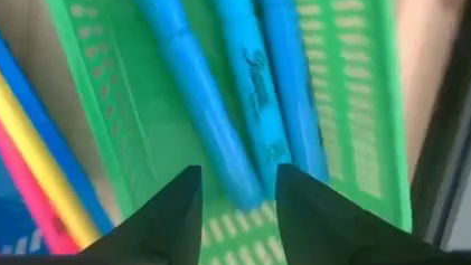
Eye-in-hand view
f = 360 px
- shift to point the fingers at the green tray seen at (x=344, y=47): right: 4.6 centimetres and up: 3.0 centimetres
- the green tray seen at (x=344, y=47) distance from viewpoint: 15.2 centimetres
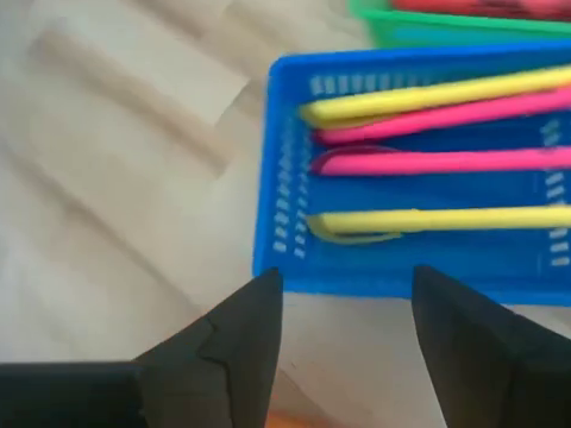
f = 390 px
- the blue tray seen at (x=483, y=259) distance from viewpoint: 20.5 centimetres
